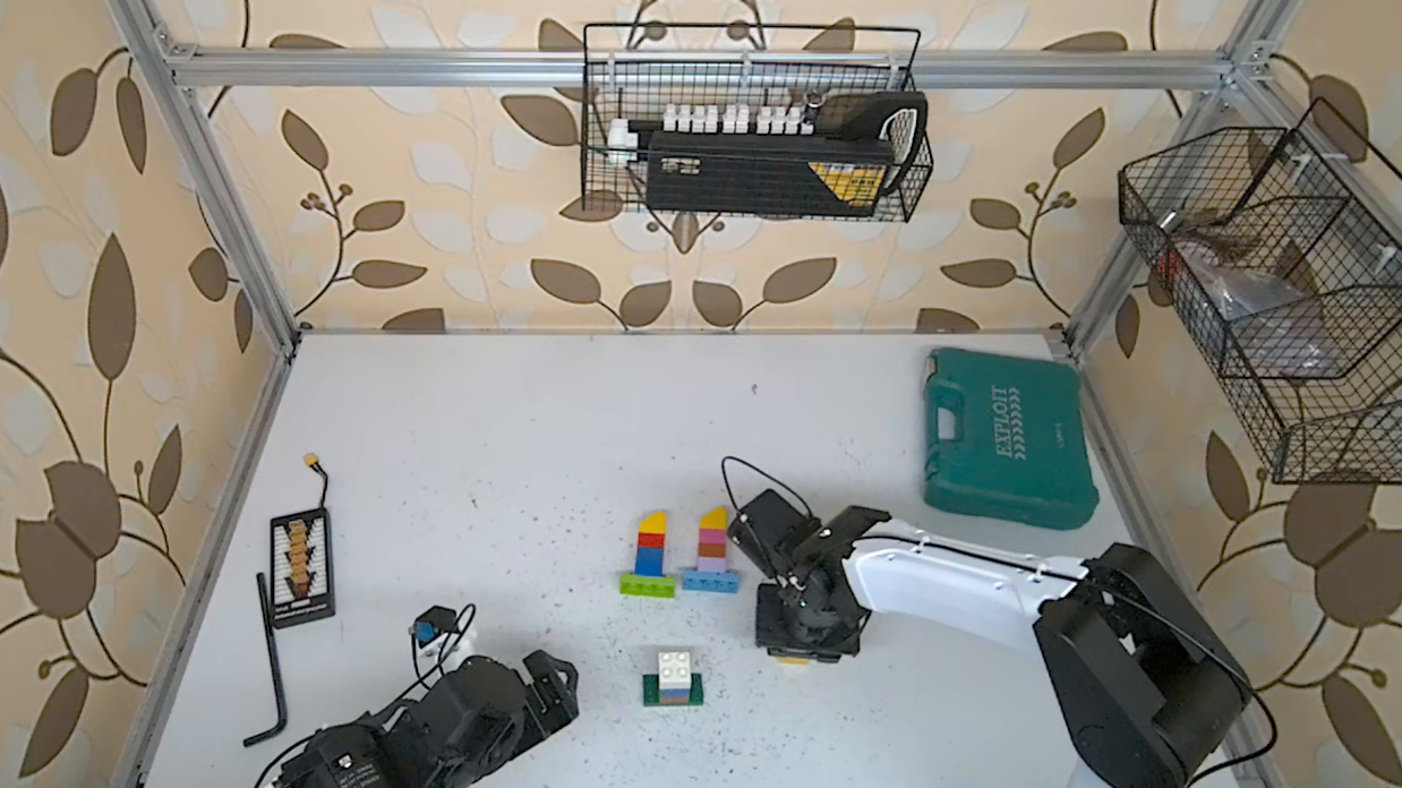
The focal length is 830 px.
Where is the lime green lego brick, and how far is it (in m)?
(630, 585), 0.959 m
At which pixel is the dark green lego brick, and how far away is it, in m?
(697, 695), 0.883 m
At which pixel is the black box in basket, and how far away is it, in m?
(839, 164), 0.844 m
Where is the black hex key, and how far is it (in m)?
(267, 622), 0.942 m
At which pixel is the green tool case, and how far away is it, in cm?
(1006, 436), 104.0 cm
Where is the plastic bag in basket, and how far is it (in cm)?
(1274, 305), 69.7 cm
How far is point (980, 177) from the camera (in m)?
1.05
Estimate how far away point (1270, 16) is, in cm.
87.1
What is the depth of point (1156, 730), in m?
0.47
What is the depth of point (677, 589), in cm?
96.4
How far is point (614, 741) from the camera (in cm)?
86.4
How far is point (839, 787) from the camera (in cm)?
84.5
